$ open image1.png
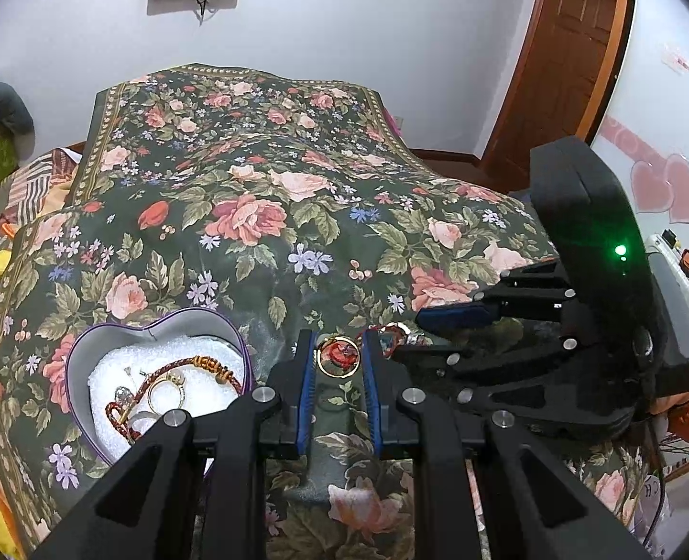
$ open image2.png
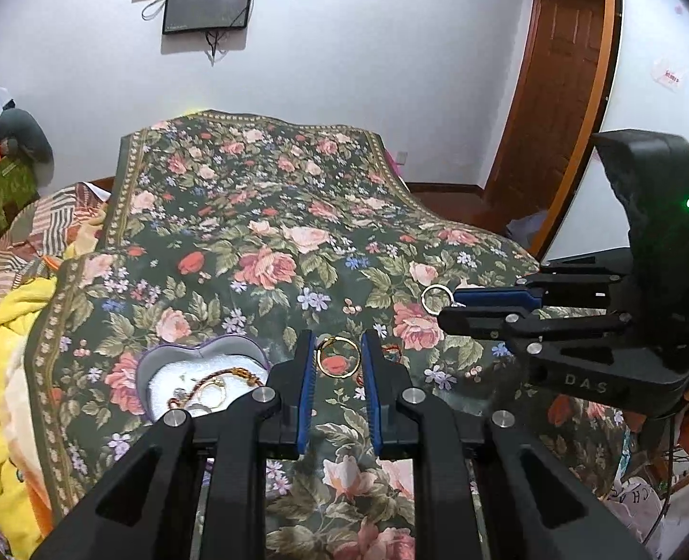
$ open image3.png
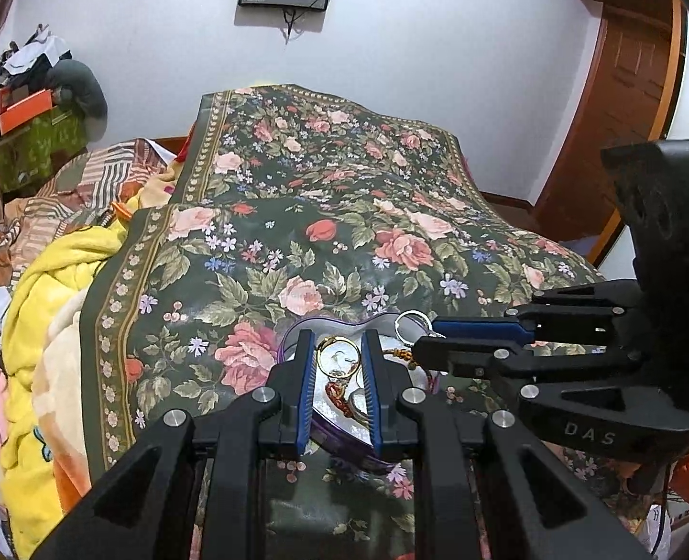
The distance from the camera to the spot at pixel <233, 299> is 8.4 inches.
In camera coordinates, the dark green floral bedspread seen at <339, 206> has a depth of 12.2 inches.
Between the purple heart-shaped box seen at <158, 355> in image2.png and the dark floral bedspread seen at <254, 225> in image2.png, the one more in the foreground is the purple heart-shaped box.
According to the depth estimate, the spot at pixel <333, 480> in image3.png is 5.4 inches from the camera.
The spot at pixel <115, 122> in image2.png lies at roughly 37.6 inches from the camera.
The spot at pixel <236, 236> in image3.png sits 10.2 inches from the camera.
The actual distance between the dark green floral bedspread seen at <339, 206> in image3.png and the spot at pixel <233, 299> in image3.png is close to 6.1 inches.
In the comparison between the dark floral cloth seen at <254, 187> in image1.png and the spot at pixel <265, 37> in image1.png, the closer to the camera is the dark floral cloth seen at <254, 187> in image1.png.
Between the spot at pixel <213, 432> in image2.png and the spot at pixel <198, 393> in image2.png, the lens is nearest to the spot at pixel <213, 432> in image2.png.
